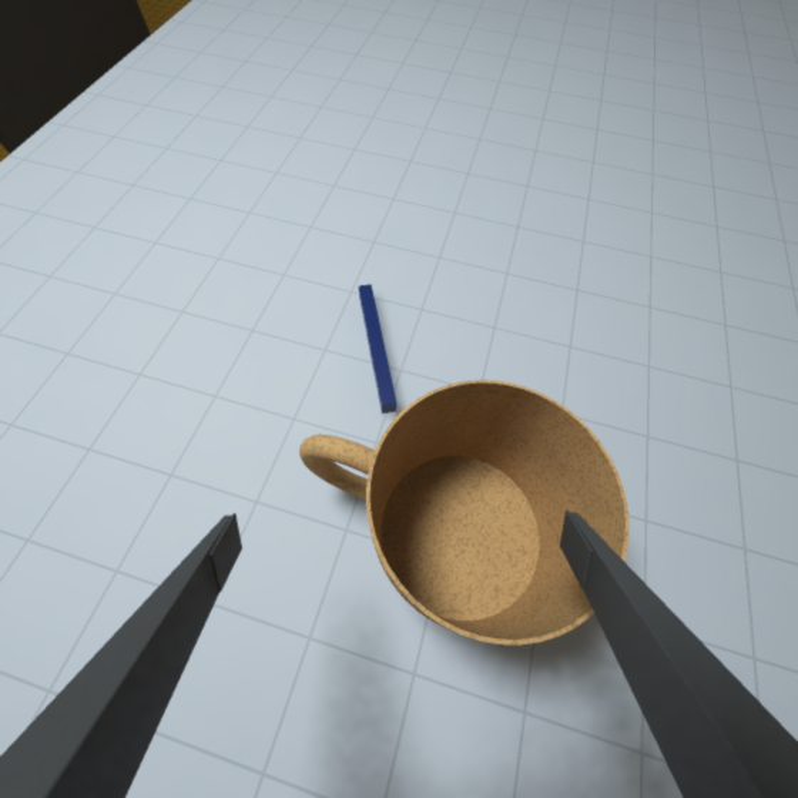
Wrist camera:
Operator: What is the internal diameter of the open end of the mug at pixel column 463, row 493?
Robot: 0.087 meters
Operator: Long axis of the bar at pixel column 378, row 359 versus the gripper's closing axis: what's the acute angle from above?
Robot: 79°
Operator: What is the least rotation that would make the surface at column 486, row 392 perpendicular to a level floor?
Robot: 0°
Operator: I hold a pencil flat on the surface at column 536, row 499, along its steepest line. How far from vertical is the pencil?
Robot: 5°
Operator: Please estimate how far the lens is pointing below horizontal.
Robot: 63°
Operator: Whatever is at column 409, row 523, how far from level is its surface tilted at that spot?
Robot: 0°
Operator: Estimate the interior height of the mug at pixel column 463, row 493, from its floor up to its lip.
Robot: 0.078 meters
